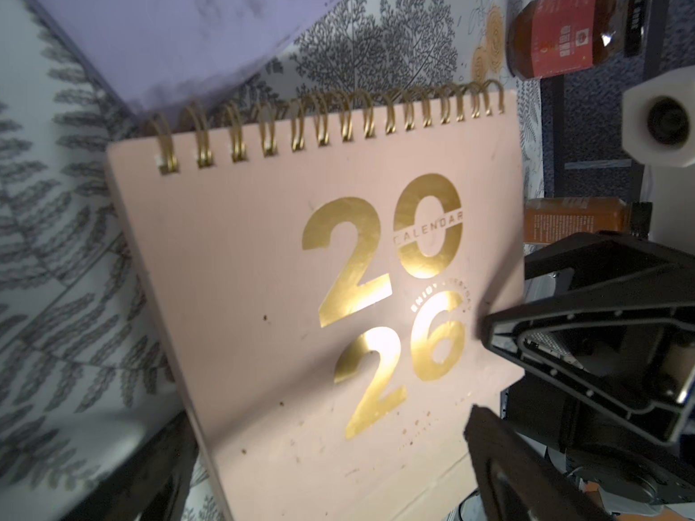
**gap between jaw tips and the brown bottle @ (581, 23) in mm?**
Roughly 315 millimeters.

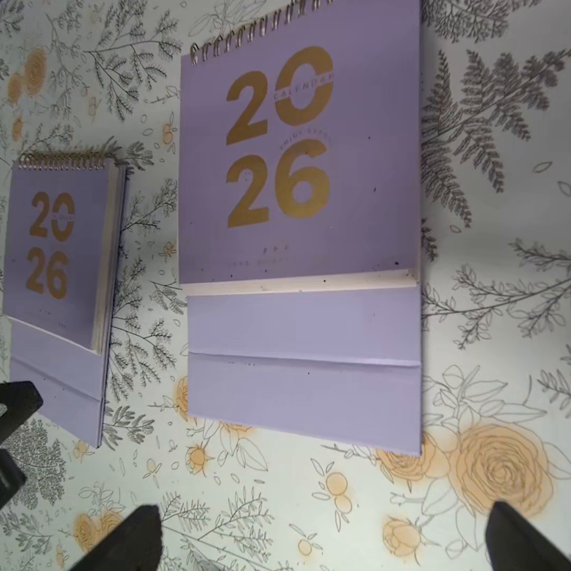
**gap between jaw tips and the top calendar @ (300, 91) in mm?**
Roughly 201 millimeters.

